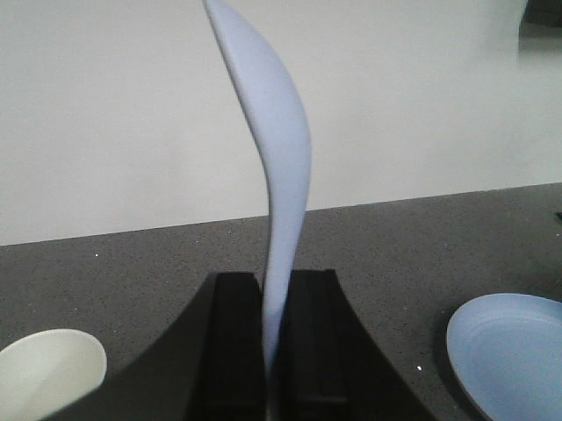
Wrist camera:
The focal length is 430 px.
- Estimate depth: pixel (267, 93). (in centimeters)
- 9.0 cm.
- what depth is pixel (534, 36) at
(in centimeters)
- 70.6 cm.
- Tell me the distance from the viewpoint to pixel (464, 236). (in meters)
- 0.703 m.
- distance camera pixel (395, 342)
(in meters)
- 0.508 m.
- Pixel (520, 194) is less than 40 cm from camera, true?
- No.
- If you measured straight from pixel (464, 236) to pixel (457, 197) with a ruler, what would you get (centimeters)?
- 13.0 cm.
